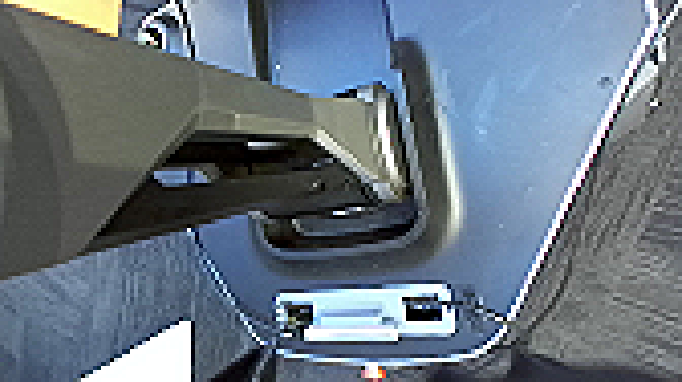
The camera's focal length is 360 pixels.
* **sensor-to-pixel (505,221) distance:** 361mm.
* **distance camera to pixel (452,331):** 381mm.
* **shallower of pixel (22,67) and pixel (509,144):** Pixel (22,67).
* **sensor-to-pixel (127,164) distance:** 122mm.
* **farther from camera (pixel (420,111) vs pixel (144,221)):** Pixel (420,111).
